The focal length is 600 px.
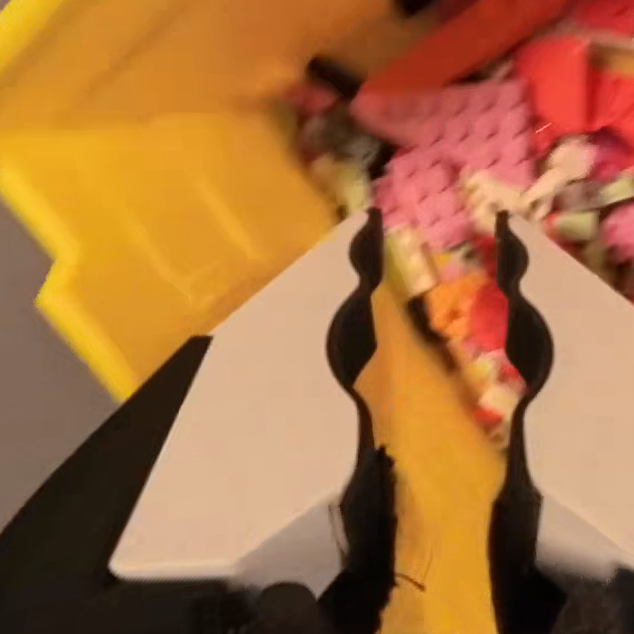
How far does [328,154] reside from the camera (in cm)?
19.1

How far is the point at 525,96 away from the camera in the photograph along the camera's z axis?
0.506 feet

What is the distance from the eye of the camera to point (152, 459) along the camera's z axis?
0.082 meters

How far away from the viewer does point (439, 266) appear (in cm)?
19.6
